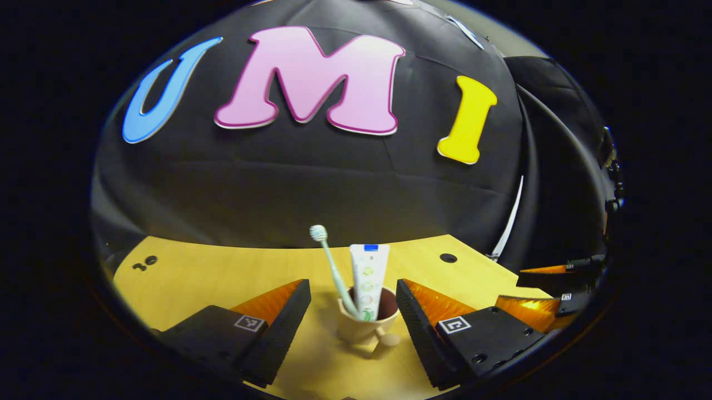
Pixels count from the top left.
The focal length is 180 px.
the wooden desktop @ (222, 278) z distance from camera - 255 mm.
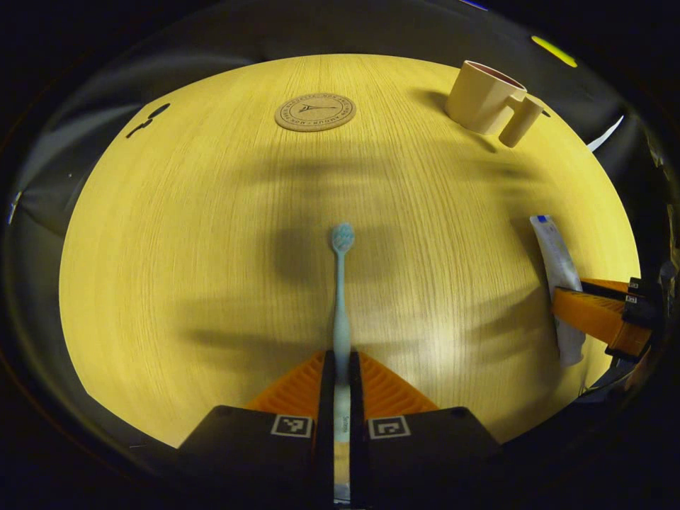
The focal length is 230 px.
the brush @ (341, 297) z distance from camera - 144 mm.
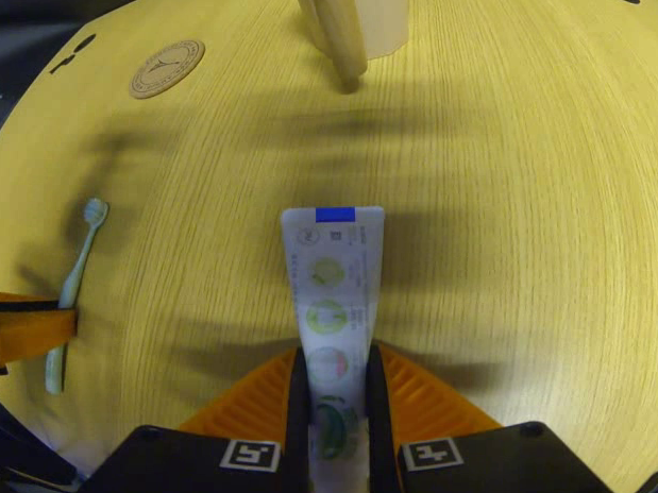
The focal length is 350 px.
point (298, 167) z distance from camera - 199 mm.
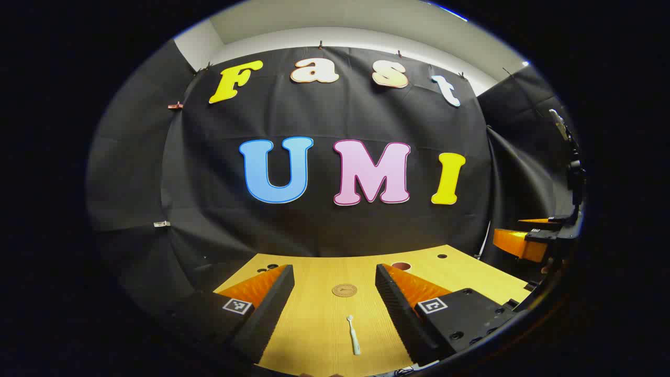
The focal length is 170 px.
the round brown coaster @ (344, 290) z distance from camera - 495 mm.
